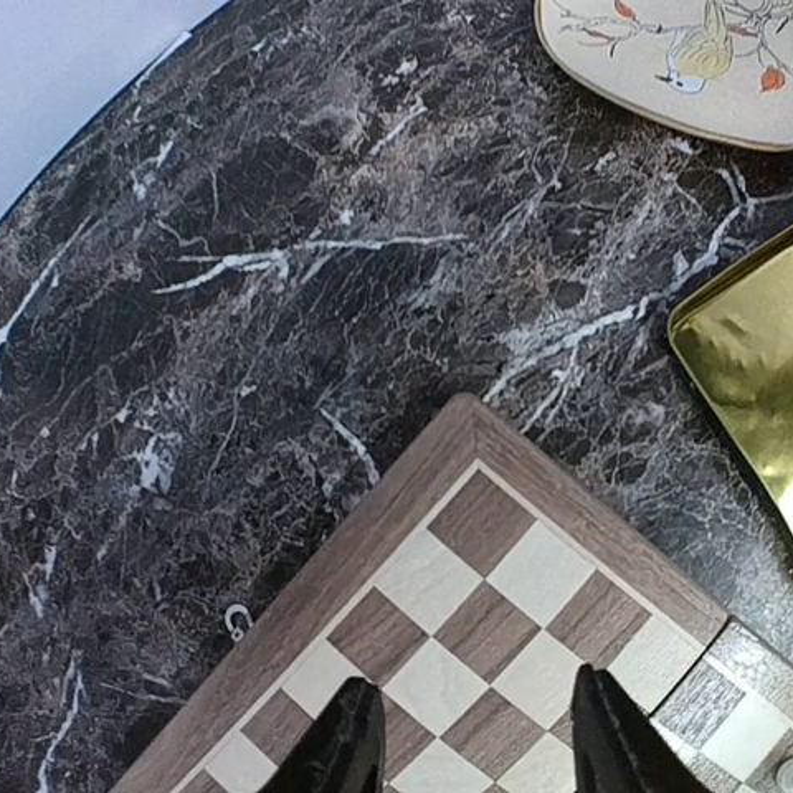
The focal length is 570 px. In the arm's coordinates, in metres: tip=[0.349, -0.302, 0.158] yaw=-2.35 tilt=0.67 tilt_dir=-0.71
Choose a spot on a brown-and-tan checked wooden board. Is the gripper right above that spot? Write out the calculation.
Brown-and-tan checked wooden board: at (476, 579)
Spot straight below the gripper: (492, 615)
Gap right in the image ≈ -0.006 m
Gap up in the image ≈ 0.014 m
Image right, in the arm's axes = (cos(yaw), sin(yaw)) = (cos(-2.35), sin(-2.35)) = (-0.703, -0.711)
Image up, in the arm's axes = (-sin(yaw), cos(yaw)) = (0.711, -0.703)
Move = gap right × image right + gap up × image up = -0.006 × (-0.703, -0.711) + 0.014 × (0.711, -0.703) = (0.014, -0.006) m
Goal = tip + move = (0.349, -0.302) + (0.014, -0.006) = (0.363, -0.308) m
Length of the move = √(0.014² + (-0.006)²) = 0.015 m
Lined up (within 0.02 m)? 0.015 < 0.02, so yes
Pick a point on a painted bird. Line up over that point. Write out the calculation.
Painted bird: at (701, 50)
Spot straight below the gripper: (492, 615)
Gap right in the image ≈ 0.135 m
Gap up in the image ≈ 0.297 m
Image right, in the arm's axes = (cos(yaw), sin(yaw)) = (cos(-2.35), sin(-2.35)) = (-0.703, -0.711)
Image up, in the arm's axes = (-sin(yaw), cos(yaw)) = (0.711, -0.703)
Move = gap right × image right + gap up × image up = 0.135 × (-0.703, -0.711) + 0.297 × (0.711, -0.703) = (0.116, -0.305) m
Goal = tip + move = (0.349, -0.302) + (0.116, -0.305) = (0.465, -0.607) m
Length of the move = √(0.116² + (-0.305)²) = 0.326 m
Lined up to begin with (within 0.02 m)? 0.326 ≥ 0.02, so no
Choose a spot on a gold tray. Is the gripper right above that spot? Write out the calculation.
Gold tray: at (778, 342)
Spot straight below the gripper: (492, 615)
Gap right in the image ≈ 0.141 m
Gap up in the image ≈ 0.114 m
Image right, in the arm's axes = (cos(yaw), sin(yaw)) = (cos(-2.35), sin(-2.35)) = (-0.703, -0.711)
Image up, in the arm's axes = (-sin(yaw), cos(yaw)) = (0.711, -0.703)
Move = gap right × image right + gap up × image up = 0.141 × (-0.703, -0.711) + 0.114 × (0.711, -0.703) = (-0.018, -0.180) m
Goal = tip + move = (0.349, -0.302) + (-0.018, -0.180) = (0.331, -0.482) m
Length of the move = √((-0.018)² + (-0.180)²) = 0.181 m
Lined up (within 0.02 m)? 0.181 ≥ 0.02, so no
